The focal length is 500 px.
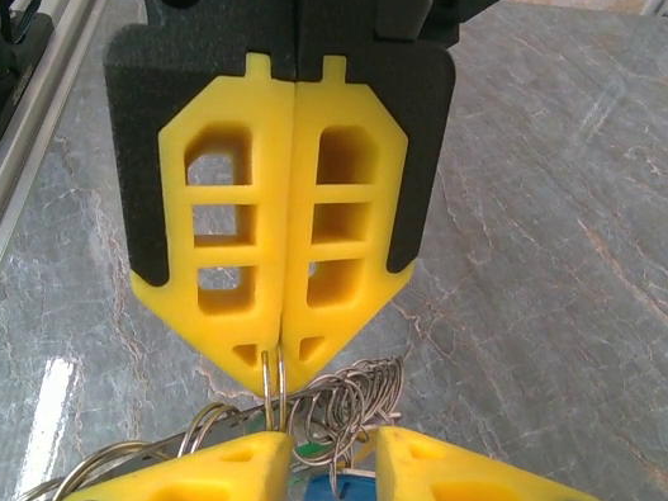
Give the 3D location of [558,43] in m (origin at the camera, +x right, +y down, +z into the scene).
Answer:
(0.248, -0.228, 0.552)

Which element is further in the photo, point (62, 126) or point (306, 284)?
point (62, 126)

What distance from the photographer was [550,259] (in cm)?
34.5

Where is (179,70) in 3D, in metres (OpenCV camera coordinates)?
(-0.022, -0.025, 0.069)

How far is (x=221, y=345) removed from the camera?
0.091 m

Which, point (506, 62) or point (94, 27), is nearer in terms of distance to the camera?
point (94, 27)

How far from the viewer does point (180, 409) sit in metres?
0.246

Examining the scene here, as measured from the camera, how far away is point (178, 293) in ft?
0.275

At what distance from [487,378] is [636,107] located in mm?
367

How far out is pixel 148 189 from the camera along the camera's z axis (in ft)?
0.246

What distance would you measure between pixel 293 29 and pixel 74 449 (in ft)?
0.753

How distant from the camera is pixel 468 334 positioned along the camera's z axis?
0.298 metres

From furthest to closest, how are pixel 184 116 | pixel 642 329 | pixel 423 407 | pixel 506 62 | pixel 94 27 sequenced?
1. pixel 506 62
2. pixel 94 27
3. pixel 642 329
4. pixel 423 407
5. pixel 184 116

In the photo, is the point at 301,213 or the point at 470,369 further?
the point at 470,369

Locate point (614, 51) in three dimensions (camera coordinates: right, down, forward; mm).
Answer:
(314, -223, 560)

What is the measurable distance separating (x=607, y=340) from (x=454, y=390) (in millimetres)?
112

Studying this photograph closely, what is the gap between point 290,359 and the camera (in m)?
0.097

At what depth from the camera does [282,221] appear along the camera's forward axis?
8.3 cm

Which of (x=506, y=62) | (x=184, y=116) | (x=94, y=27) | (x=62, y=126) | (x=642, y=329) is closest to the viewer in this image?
(x=184, y=116)

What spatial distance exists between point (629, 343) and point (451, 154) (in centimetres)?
18.8

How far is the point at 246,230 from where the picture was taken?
8.7cm

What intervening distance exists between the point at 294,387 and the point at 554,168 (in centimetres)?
37.6

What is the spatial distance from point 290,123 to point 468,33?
531 millimetres
